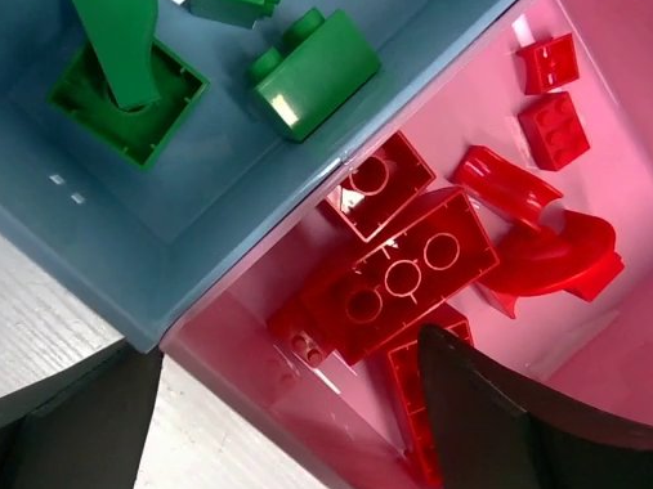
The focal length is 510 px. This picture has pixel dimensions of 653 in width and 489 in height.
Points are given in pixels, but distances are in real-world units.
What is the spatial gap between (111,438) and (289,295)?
0.287 ft

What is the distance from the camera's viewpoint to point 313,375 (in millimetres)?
191

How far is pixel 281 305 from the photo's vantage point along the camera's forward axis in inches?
7.24

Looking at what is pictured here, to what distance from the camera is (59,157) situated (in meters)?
0.144

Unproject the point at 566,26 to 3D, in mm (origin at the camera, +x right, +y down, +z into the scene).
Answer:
(85, -77, 187)

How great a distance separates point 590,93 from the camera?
7.71 inches

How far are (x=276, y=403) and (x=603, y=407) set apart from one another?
0.136 metres

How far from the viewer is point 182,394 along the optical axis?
0.187 m

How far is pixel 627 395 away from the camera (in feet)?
0.620

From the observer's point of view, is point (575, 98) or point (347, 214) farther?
point (575, 98)

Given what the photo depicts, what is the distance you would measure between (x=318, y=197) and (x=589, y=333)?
16.4cm

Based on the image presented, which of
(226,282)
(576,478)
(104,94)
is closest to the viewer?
(576,478)

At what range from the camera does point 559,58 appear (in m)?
0.184

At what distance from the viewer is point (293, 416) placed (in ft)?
0.427

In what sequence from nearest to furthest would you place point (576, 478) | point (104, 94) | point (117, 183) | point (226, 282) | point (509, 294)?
point (576, 478) → point (226, 282) → point (104, 94) → point (117, 183) → point (509, 294)

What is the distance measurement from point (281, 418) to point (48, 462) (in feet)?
0.176

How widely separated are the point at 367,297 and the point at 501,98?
8.7 centimetres

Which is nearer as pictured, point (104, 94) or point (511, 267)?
point (104, 94)

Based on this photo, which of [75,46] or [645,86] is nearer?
[75,46]

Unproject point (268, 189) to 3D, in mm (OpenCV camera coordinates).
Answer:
(-15, -14, 128)

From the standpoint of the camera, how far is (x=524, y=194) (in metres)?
0.188

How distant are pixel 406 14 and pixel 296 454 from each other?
14.0cm

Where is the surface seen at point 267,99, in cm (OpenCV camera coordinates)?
(-1.6, -3.9, 13.8)
